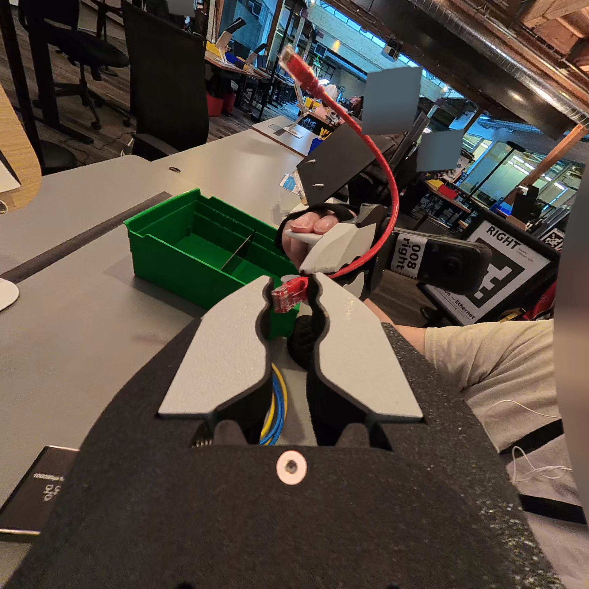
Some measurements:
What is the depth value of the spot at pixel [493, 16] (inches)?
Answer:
154.4 in.
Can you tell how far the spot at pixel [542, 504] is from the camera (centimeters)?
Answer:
25.4 cm.
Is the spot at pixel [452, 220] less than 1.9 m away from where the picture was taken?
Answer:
No.
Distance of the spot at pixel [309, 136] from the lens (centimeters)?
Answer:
242.6 cm.
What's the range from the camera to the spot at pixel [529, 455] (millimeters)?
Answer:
290 mm.
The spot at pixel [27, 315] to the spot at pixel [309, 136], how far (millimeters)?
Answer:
2684 mm.
